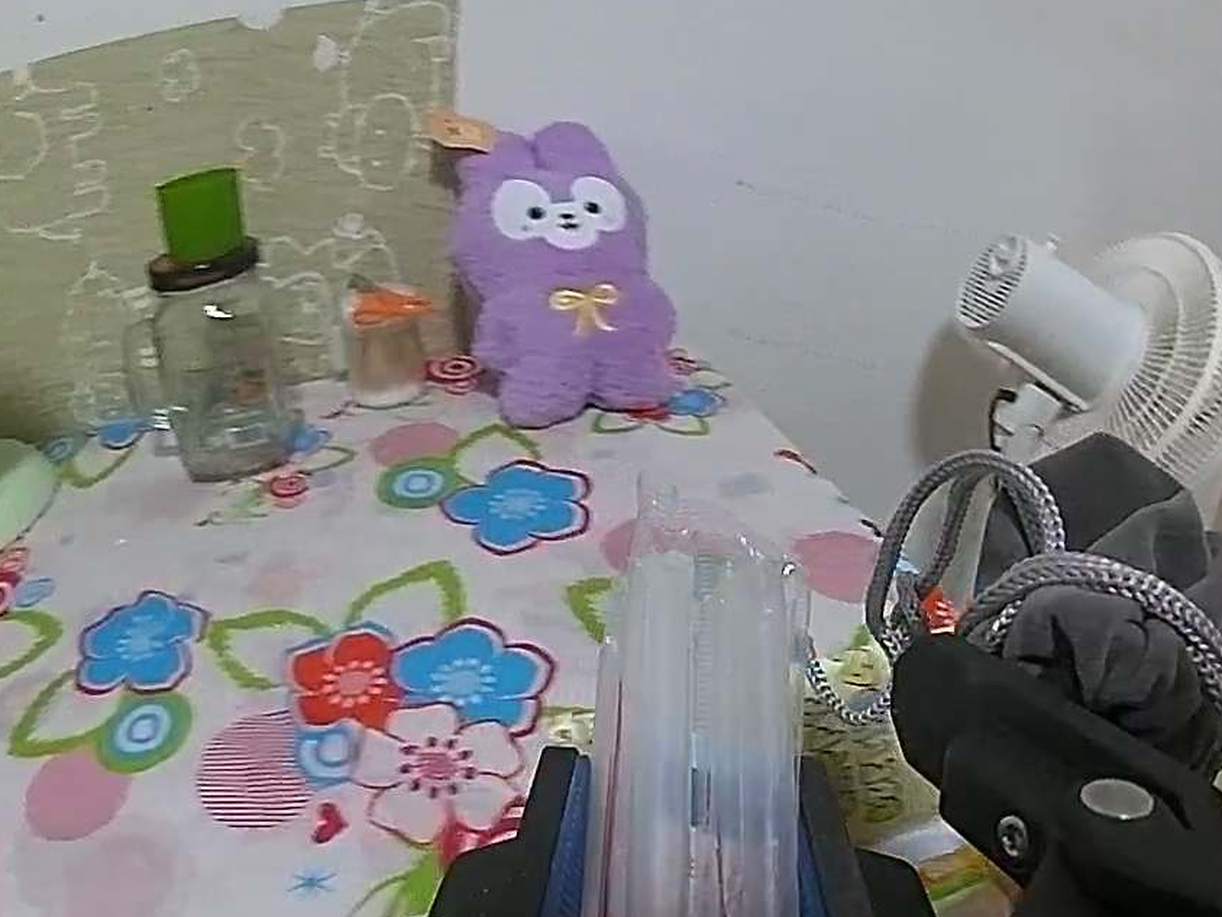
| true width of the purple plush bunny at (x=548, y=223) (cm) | 11.7 |
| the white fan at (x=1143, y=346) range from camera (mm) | 679 |
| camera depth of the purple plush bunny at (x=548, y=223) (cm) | 55.2 |
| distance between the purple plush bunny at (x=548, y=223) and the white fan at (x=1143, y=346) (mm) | 503 |
